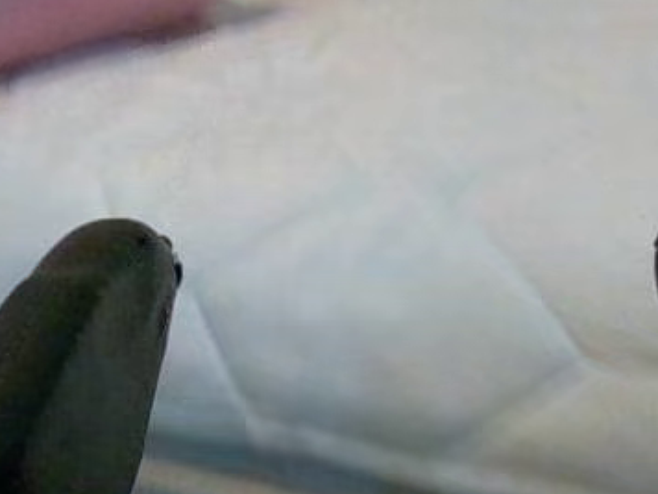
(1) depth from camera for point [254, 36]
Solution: 51.8 centimetres
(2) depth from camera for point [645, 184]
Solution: 27.7 centimetres
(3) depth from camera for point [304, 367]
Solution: 28.1 centimetres
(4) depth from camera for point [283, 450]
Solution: 28.8 centimetres
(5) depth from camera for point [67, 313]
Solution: 7.4 centimetres
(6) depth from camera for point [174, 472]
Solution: 31.9 centimetres
